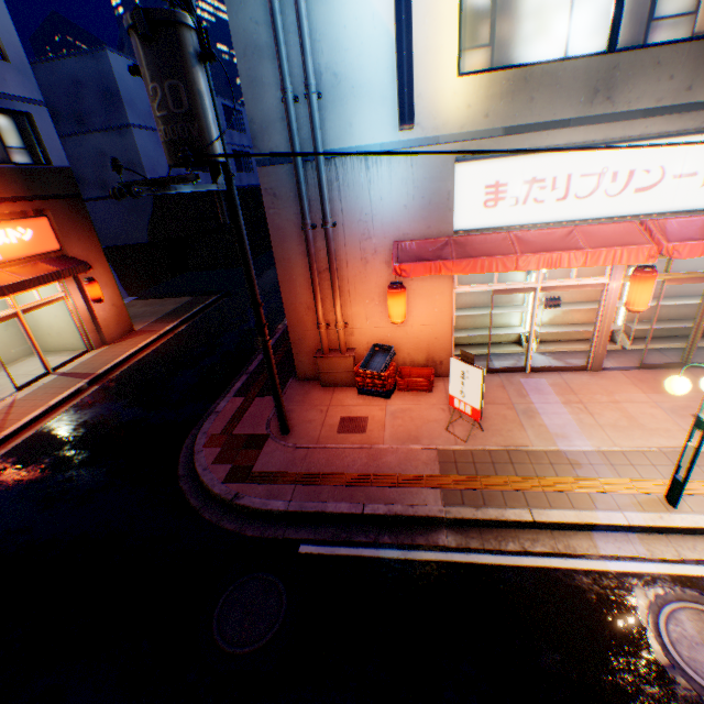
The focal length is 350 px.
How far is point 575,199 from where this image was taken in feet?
25.4

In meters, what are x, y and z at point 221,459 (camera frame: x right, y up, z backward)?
(-2.85, -2.34, -7.69)

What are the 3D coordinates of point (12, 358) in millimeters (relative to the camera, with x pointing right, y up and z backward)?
(-13723, -245, -14234)

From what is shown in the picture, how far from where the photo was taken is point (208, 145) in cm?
445

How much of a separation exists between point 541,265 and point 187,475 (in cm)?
874

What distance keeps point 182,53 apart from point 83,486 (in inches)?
327

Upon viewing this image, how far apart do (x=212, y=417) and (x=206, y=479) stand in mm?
2277

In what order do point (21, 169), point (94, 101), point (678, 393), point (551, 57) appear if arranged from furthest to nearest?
point (94, 101), point (21, 169), point (551, 57), point (678, 393)

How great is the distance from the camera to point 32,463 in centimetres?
858

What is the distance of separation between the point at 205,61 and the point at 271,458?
6.76 meters

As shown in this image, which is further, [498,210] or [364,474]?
[498,210]

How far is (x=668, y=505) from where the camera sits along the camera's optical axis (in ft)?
18.4

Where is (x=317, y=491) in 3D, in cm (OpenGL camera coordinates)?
(-65, -262, -662)

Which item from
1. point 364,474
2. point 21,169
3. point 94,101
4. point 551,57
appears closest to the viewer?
point 364,474

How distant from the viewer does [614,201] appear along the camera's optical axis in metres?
7.66

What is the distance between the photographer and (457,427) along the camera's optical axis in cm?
786

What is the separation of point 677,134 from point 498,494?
7917mm

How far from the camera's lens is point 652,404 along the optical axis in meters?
7.88

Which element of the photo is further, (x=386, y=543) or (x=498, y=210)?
(x=498, y=210)

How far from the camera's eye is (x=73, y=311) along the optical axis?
13758 mm

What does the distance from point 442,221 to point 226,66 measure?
7456 cm

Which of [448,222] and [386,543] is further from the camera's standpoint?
[448,222]

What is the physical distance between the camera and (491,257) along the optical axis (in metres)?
7.37
